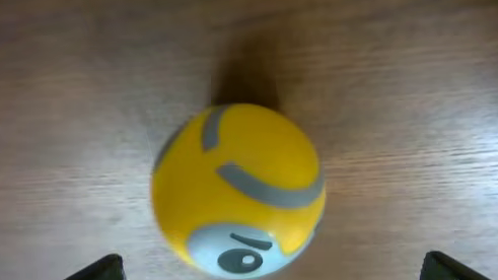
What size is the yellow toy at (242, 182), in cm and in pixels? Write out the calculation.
Actual span ≈ 5.2 cm
Endpoints: (200, 268), (277, 114)
Apparent span = √((277 − 200)² + (268 − 114)²) = 172 px
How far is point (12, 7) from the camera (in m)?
0.117
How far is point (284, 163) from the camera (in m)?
0.095
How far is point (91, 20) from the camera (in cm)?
11.8
